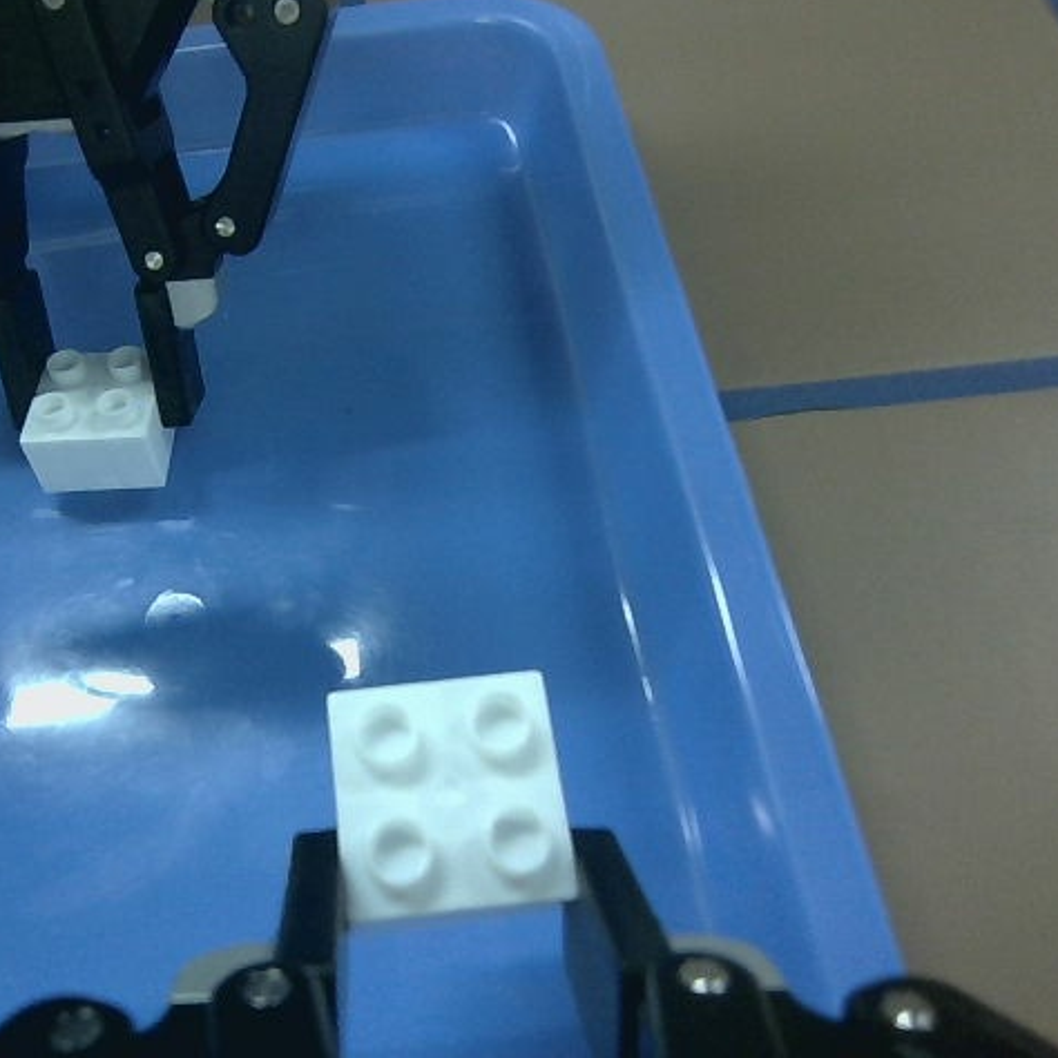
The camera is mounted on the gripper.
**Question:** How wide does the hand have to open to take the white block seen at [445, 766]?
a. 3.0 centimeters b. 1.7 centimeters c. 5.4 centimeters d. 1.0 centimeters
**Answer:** a.

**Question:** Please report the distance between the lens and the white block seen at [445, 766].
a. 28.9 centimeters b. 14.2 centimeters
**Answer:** b.

